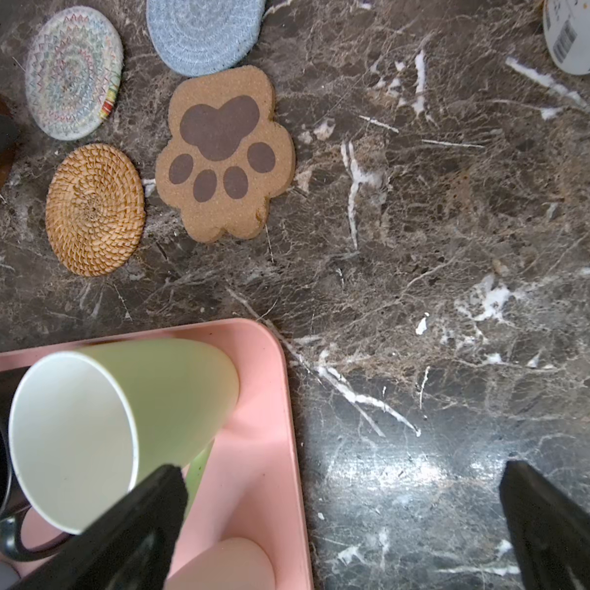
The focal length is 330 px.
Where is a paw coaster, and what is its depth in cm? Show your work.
Position in the image: (227, 158)
Endpoints: (203, 76), (242, 238)
Size in pixels = √((242 − 203)² + (238 − 76)²) = 167 px
True size ≈ 12.2 cm
Distance = focal length × true size / size in pixels = 330 × 12.2 / 167 = 24.1 cm
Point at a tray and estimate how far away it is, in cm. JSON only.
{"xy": [247, 505], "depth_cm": 25.0}
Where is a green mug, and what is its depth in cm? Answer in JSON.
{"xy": [86, 449], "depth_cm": 19.0}
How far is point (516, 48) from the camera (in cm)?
20.6
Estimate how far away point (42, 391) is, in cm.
17.1
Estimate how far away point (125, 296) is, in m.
0.283
